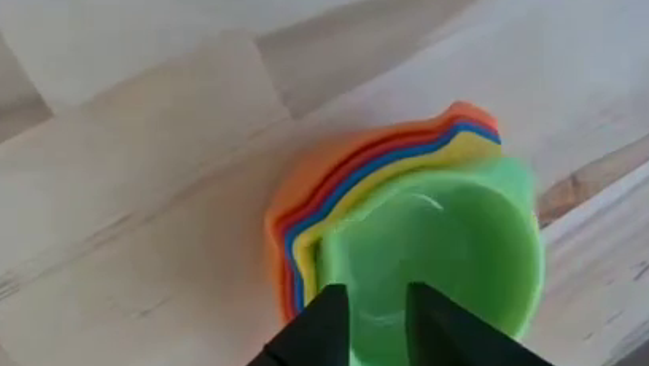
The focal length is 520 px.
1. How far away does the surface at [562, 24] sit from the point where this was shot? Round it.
Roughly 22 centimetres.
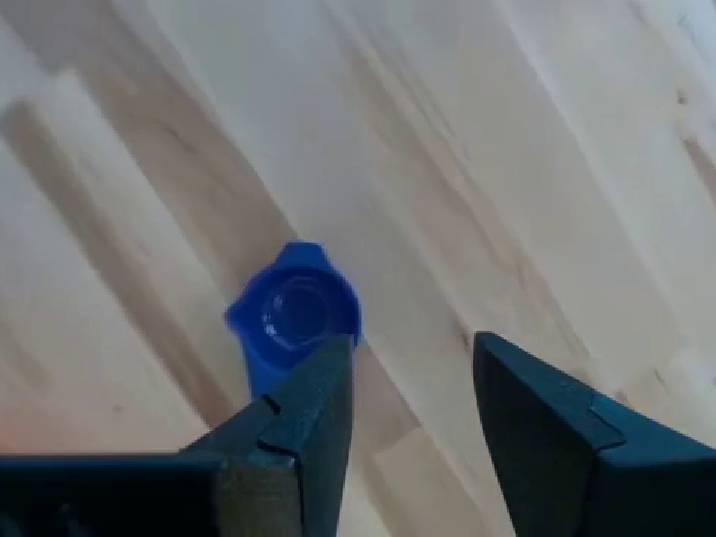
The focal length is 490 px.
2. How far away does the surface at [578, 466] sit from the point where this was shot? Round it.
Roughly 6 centimetres.
